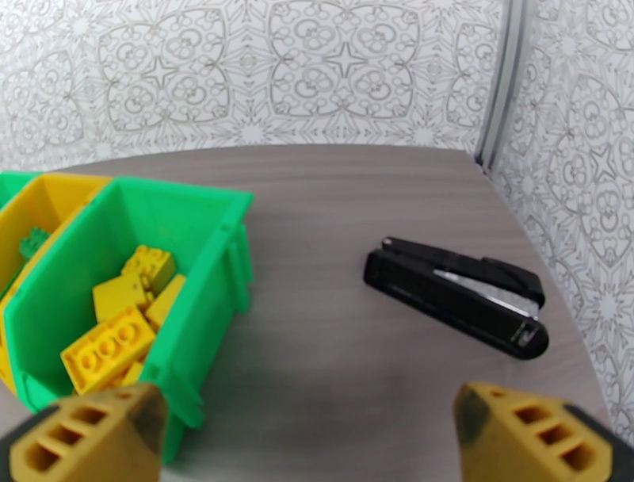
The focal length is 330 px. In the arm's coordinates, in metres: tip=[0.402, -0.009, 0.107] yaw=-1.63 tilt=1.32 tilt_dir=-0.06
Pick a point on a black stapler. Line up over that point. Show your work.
Black stapler: pixel (490, 298)
Spot straight below the gripper: (319, 462)
Error right in the image: about 0.119 m
Error up in the image: about 0.090 m
Image right, in the arm's axes = (cos(yaw), sin(yaw)) = (cos(-1.63), sin(-1.63)) = (-0.059, -0.998)
Image up, in the arm's axes = (-sin(yaw), cos(yaw)) = (0.998, -0.059)
Move = error right * image right + error up * image up = 0.119 * (-0.059, -0.998) + 0.090 * (0.998, -0.059) = (0.083, -0.124) m
New position = tip + move = (0.402, -0.009) + (0.083, -0.124) = (0.485, -0.133) m
Length of the move = sqrt(0.083^2 + (-0.124)^2) = 0.149 m
Already lined up (within 0.02 m)? 0.149 >= 0.02, so no
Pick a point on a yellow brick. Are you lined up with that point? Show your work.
Yellow brick: pixel (120, 340)
Spot straight below the gripper: (319, 462)
Error right in the image: about -0.116 m
Error up in the image: about 0.049 m
Image right, in the arm's axes = (cos(yaw), sin(yaw)) = (cos(-1.63), sin(-1.63)) = (-0.059, -0.998)
Image up, in the arm's axes = (-sin(yaw), cos(yaw)) = (0.998, -0.059)
Move = error right * image right + error up * image up = -0.116 * (-0.059, -0.998) + 0.049 * (0.998, -0.059) = (0.056, 0.113) m
New position = tip + move = (0.402, -0.009) + (0.056, 0.113) = (0.458, 0.104) m
Length of the move = sqrt(0.056^2 + 0.113^2) = 0.126 m
Lined up (within 0.02 m)? 0.126 >= 0.02, so no
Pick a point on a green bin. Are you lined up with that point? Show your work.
Green bin: pixel (190, 221)
Spot straight below the gripper: (319, 462)
Error right in the image: about -0.086 m
Error up in the image: about 0.136 m
Image right, in the arm's axes = (cos(yaw), sin(yaw)) = (cos(-1.63), sin(-1.63)) = (-0.059, -0.998)
Image up, in the arm's axes = (-sin(yaw), cos(yaw)) = (0.998, -0.059)
Move = error right * image right + error up * image up = -0.086 * (-0.059, -0.998) + 0.136 * (0.998, -0.059) = (0.141, 0.078) m
New position = tip + move = (0.402, -0.009) + (0.141, 0.078) = (0.543, 0.069) m
Length of the move = sqrt(0.141^2 + 0.078^2) = 0.161 m
Lined up (within 0.02 m)? 0.161 >= 0.02, so no
